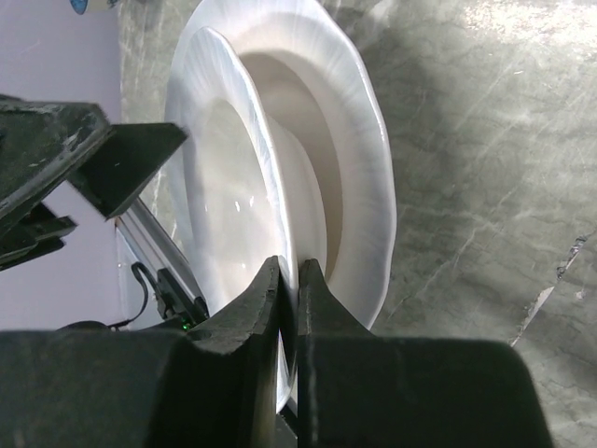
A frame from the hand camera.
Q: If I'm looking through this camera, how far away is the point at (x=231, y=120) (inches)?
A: About 8.0 in
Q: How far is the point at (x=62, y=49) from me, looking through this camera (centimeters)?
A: About 43.3 cm
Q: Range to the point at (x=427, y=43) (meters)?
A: About 0.150 m
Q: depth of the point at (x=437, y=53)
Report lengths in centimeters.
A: About 14.8 cm
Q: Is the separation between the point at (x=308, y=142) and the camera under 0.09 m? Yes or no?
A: No
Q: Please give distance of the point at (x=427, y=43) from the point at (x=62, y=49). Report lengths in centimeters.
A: About 46.2 cm
